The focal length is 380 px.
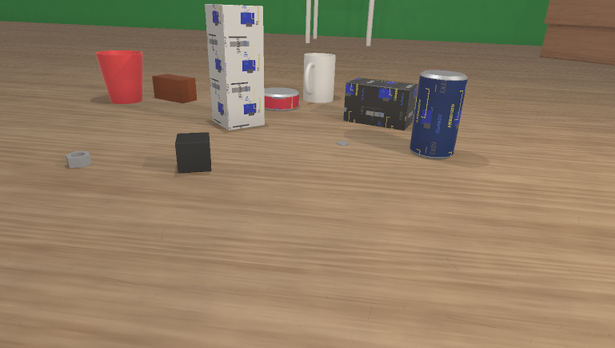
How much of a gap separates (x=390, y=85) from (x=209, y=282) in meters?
0.53

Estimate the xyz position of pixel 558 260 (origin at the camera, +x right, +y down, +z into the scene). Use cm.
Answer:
(22.6, 7.8, 34.4)

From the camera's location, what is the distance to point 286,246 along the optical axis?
35.3 centimetres

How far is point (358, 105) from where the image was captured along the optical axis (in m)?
0.72

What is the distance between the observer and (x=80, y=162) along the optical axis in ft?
1.64

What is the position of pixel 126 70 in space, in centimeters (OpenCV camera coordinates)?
(-36.9, -21.1, 78.9)

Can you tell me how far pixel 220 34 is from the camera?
616 millimetres

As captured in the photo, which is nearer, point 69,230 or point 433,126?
point 69,230

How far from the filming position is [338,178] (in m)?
0.50

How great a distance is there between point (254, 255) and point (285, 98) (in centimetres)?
50.9

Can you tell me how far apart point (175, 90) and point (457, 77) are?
58.4 cm

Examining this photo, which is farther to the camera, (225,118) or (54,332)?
(225,118)

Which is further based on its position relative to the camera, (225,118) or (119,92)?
(119,92)

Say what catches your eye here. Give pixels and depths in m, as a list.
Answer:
- can (437, 114): 0.541 m
- nut (78, 159): 0.498 m
- cube (193, 152): 0.488 m
- cup (122, 74): 0.788 m

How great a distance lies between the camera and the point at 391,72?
4.493 ft

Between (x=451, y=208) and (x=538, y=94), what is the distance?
846mm

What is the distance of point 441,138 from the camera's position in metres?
0.55

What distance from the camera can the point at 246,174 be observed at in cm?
49.8
